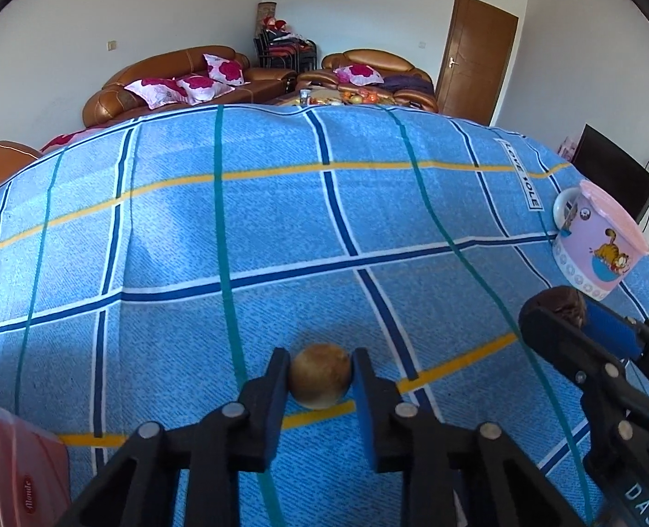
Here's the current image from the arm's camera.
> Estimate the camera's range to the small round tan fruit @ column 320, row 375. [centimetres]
Approximately 10.0 centimetres.
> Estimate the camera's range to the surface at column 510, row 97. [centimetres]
Approximately 269.1 centimetres.
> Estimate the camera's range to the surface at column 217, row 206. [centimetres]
Approximately 17.0 centimetres.
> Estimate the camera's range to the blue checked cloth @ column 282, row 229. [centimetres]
Approximately 17.4 centimetres.
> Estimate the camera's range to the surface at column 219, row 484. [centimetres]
Approximately 4.5 centimetres.
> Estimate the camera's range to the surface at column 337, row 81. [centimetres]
Approximately 258.7 centimetres.
